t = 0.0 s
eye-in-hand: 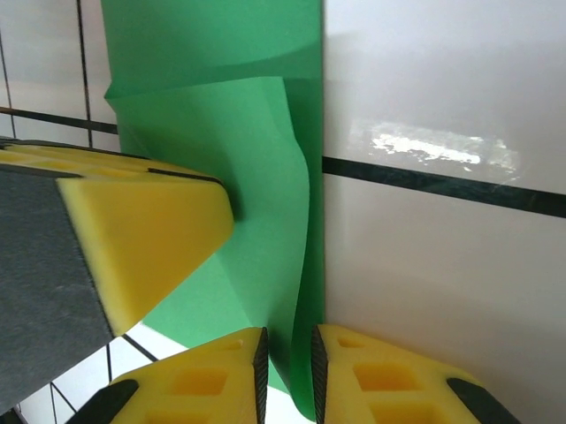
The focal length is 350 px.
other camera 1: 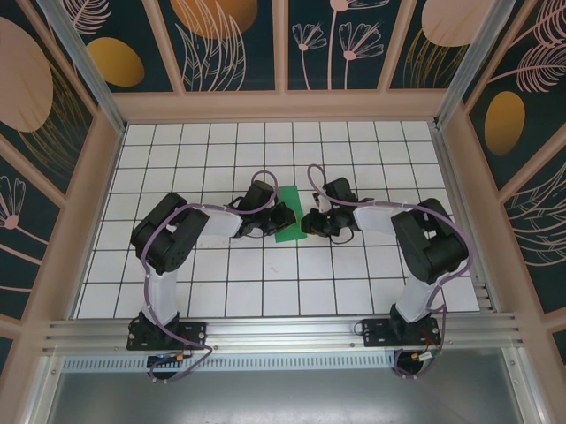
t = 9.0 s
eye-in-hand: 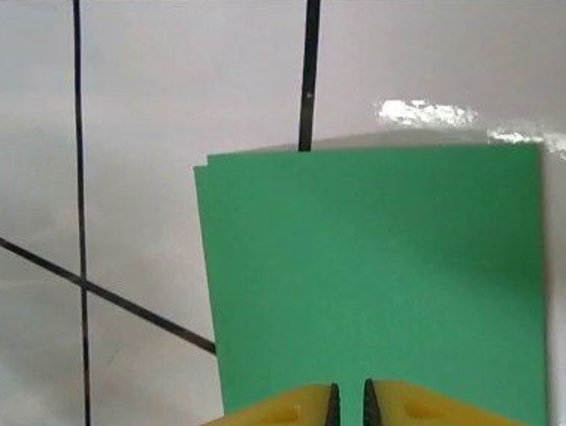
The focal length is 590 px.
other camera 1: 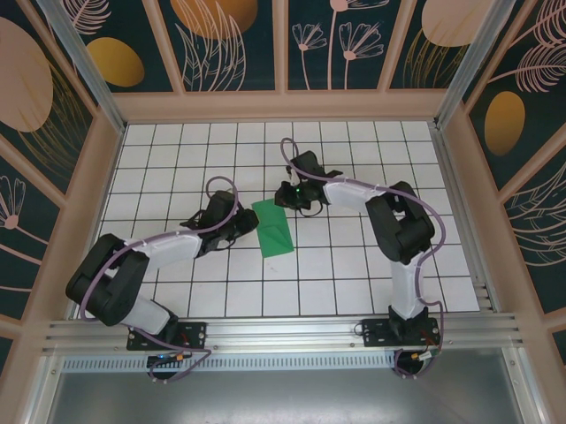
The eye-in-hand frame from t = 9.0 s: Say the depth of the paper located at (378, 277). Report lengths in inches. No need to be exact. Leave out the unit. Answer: 5
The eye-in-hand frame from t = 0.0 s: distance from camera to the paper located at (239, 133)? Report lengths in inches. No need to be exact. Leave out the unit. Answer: 4
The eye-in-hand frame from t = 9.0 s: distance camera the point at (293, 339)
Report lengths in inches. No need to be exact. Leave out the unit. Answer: 6
